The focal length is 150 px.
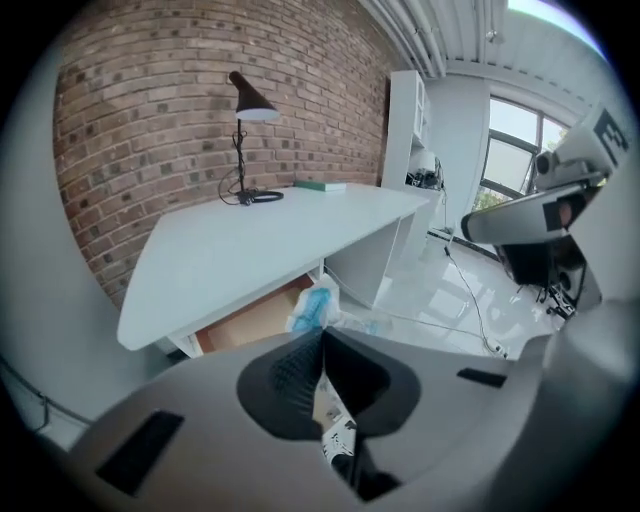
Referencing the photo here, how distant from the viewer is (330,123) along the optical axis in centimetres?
76.6

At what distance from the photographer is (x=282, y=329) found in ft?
1.130

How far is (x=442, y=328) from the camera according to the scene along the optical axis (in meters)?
0.838

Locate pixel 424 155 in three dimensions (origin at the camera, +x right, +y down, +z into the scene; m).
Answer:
(0.996, -0.980, 1.148)

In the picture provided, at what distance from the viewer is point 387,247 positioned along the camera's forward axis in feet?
2.454

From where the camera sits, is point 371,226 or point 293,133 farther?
point 293,133

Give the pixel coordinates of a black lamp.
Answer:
(245, 101)

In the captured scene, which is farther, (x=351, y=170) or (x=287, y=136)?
(x=351, y=170)

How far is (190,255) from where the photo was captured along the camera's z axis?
19.2 centimetres

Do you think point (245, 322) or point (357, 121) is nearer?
point (245, 322)

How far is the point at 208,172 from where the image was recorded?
47.0 cm

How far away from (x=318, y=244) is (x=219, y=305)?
15.9 cm

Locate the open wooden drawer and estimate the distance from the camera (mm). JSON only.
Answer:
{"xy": [251, 321], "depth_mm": 329}

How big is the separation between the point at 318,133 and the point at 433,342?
1.468 m

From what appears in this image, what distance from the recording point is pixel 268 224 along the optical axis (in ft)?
0.983

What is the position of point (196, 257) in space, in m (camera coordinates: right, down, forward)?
(-0.189, 0.003, 0.189)

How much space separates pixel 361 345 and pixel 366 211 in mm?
396

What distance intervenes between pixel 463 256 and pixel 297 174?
2545mm

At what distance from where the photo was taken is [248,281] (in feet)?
0.522
